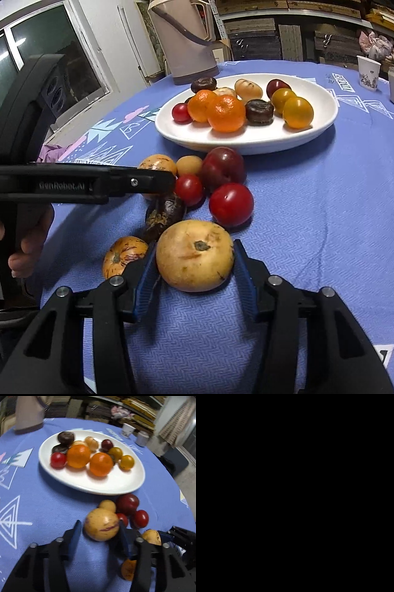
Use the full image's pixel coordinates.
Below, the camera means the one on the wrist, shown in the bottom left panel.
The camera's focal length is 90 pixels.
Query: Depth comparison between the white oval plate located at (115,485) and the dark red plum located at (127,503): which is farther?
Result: white oval plate
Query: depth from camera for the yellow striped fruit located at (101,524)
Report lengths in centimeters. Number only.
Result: 10.0
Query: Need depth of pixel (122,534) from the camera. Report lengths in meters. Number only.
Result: 0.093
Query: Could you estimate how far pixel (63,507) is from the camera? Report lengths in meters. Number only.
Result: 0.137
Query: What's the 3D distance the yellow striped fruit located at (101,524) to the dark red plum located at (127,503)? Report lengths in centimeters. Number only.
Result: 6.0
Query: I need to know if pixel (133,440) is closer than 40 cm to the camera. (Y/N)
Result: N
